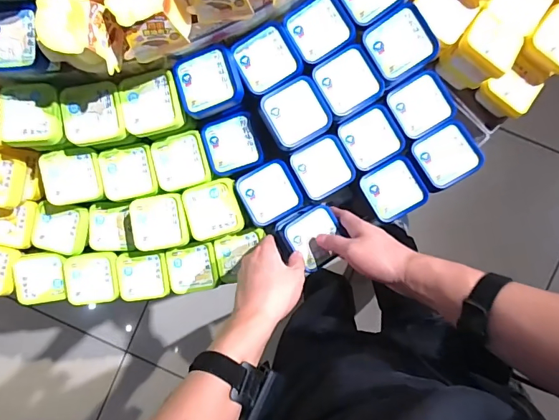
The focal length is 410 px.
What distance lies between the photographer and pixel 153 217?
1.823ft

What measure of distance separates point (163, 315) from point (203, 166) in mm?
1004

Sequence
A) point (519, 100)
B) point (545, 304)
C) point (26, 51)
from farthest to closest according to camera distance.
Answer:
point (519, 100)
point (26, 51)
point (545, 304)

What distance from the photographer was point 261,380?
16.70 inches

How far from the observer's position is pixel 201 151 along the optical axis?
55.0cm

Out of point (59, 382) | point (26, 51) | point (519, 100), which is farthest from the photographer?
point (59, 382)

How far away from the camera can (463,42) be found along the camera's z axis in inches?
20.72

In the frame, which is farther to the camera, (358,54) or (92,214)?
(92,214)

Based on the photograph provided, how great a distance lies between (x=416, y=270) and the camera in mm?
438

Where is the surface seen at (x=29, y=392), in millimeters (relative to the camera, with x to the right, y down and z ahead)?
(-860, 627, 1404)

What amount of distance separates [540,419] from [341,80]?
1.414 ft

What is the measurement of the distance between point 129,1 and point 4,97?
23.3 centimetres

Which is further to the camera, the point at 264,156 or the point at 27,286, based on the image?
the point at 27,286

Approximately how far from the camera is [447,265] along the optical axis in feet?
1.377

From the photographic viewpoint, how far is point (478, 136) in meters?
0.627

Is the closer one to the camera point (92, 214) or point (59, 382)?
point (92, 214)

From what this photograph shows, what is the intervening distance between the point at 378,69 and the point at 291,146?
13.9 centimetres

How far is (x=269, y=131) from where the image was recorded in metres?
0.514

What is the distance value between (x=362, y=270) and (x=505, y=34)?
0.364 metres

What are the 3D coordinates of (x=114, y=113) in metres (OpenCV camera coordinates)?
(-0.207, -0.120, 0.514)

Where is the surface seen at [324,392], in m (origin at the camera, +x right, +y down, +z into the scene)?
(0.048, 0.194, 0.441)

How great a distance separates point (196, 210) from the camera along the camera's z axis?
550 millimetres

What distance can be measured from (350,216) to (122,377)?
1.224m
